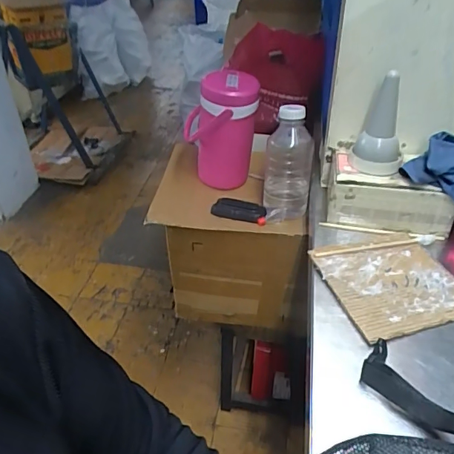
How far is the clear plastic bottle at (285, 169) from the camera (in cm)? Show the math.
Opposite edges: (295, 104), (282, 219)
Actual span ≈ 22.2 cm
Span in pixels = √((295 − 282)² + (219 − 104)²) = 116 px
Focal length ≈ 440 px
Depth = focal length × actual span / span in pixels = 440 × 22.2 / 116 = 84.2 cm
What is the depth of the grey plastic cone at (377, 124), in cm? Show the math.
Opposite edges: (397, 71), (353, 168)
Actual span ≈ 16.4 cm
Span in pixels = √((397 − 353)² + (168 − 71)²) = 107 px
Depth = focal length × actual span / span in pixels = 440 × 16.4 / 107 = 67.4 cm
